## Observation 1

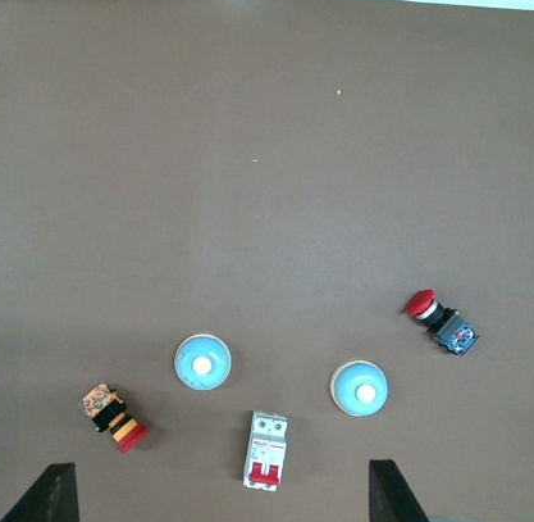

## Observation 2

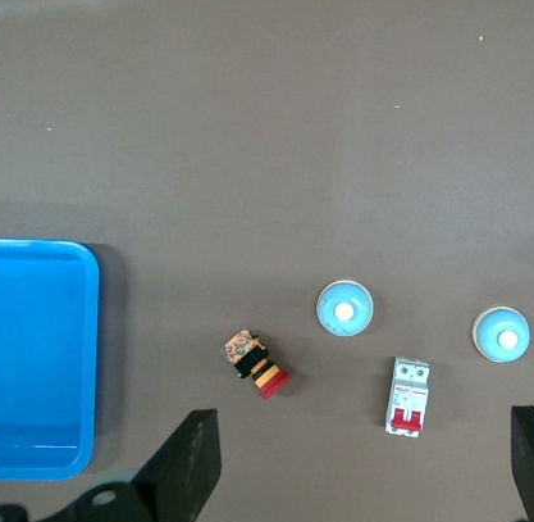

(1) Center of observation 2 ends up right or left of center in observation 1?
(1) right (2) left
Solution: (2)
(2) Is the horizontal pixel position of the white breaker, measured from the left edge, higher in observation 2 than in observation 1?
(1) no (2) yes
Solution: (2)
